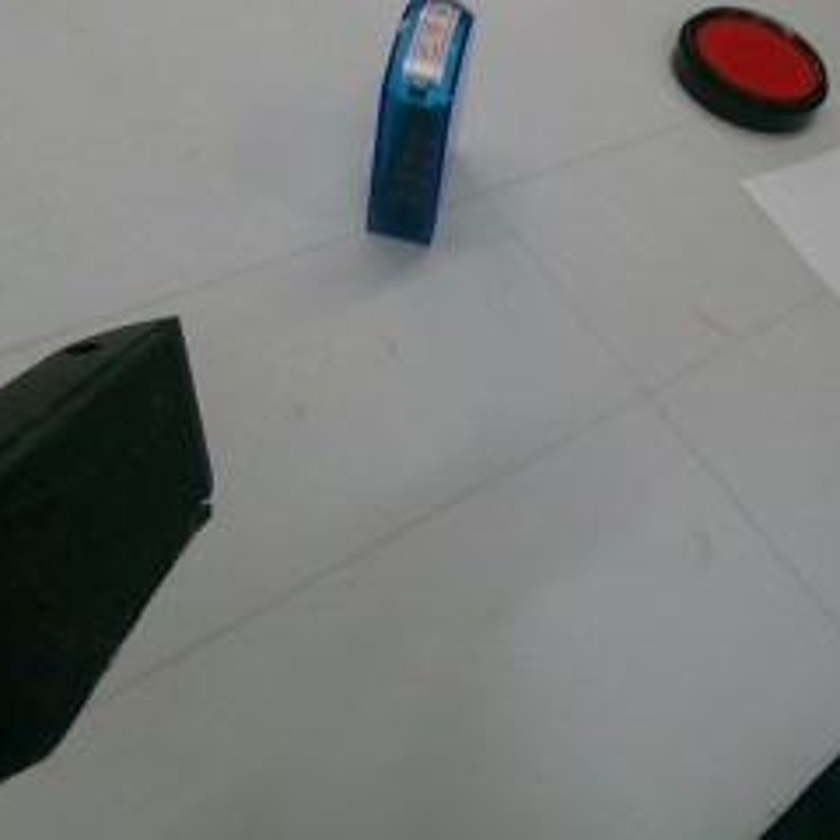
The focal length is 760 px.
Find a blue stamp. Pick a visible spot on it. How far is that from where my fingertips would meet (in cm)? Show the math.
Where the fingertips would meet: pixel (561, 387), depth ≈ 10.8 cm
Blue stamp: pixel (418, 117), depth ≈ 20.6 cm
Ahead = object depth - fingertip depth = 20.6 - 10.8 = 9.8 cm
Right of the fingertips ≈ -3.5 cm
Down from the fingertips ≈ -7.8 cm
Distance = sqrt(ahead^2 + right^2 + down^2) = sqrt(9.8^2 + (-3.5)^2 + (-7.8)^2) = 13.0 cm
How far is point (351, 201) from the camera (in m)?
0.246
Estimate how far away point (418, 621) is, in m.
0.182
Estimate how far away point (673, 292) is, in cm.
25.9
